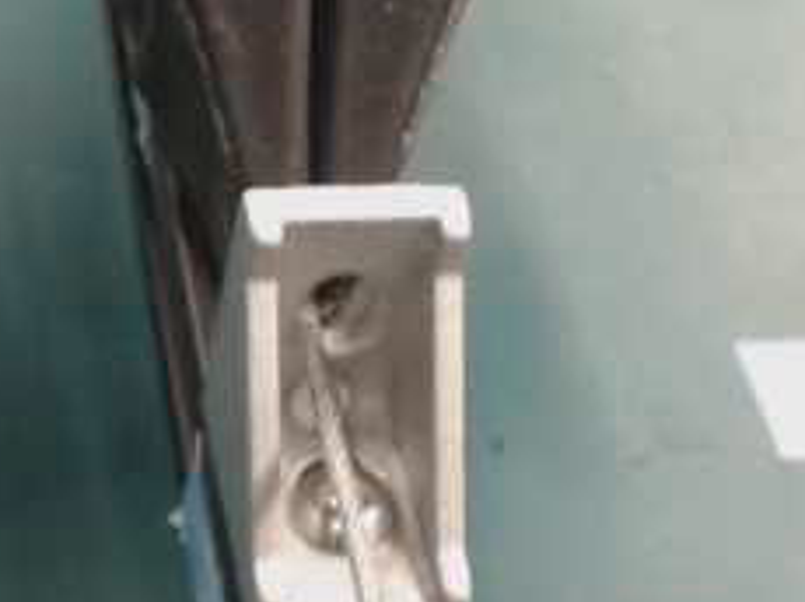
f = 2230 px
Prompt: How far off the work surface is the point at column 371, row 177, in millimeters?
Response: 59

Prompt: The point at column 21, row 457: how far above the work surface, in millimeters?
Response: 0

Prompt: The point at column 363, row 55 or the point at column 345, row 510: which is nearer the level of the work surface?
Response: point at column 345, row 510

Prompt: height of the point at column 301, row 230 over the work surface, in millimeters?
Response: 61

